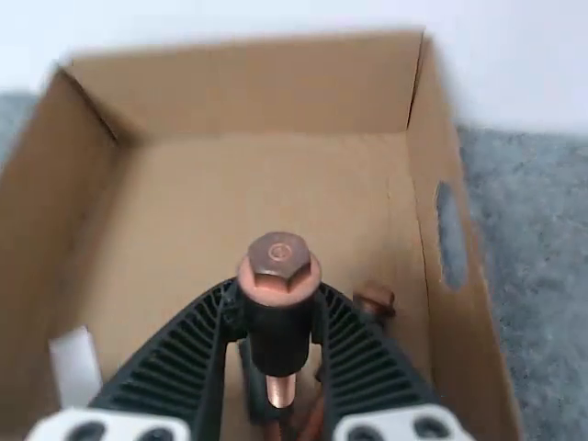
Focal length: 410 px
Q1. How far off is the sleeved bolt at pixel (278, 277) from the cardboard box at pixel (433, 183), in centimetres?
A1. 12.3 centimeters

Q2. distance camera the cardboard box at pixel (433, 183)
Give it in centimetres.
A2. 20.1 centimeters

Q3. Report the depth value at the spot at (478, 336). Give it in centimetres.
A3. 14.2 centimeters

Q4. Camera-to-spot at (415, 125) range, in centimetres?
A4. 23.3 centimeters

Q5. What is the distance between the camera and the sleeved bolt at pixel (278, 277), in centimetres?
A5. 10.4 centimeters

